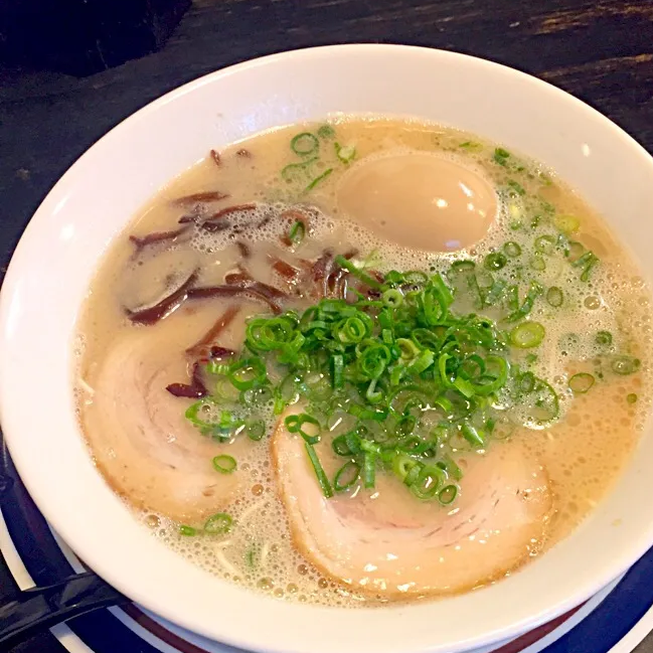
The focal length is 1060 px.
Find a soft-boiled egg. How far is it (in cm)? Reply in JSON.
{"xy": [420, 201], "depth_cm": 33.7}
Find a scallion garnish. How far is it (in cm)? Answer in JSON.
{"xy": [382, 377], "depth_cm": 29.7}
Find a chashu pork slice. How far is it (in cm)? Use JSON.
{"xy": [415, 526], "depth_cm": 28.7}
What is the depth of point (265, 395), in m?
0.307
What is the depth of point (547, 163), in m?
0.342
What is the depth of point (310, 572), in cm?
27.8
